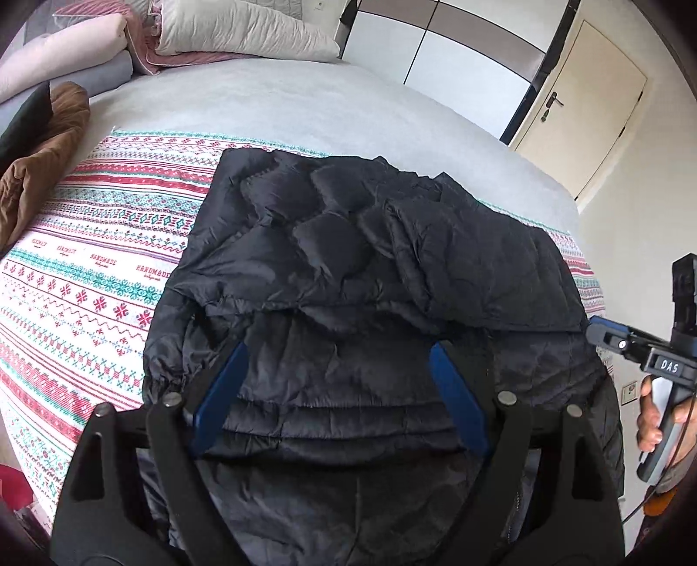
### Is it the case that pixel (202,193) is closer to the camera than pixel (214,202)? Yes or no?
no

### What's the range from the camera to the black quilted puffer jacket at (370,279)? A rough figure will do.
The z-distance from the camera to the black quilted puffer jacket at (370,279) is 214 mm.

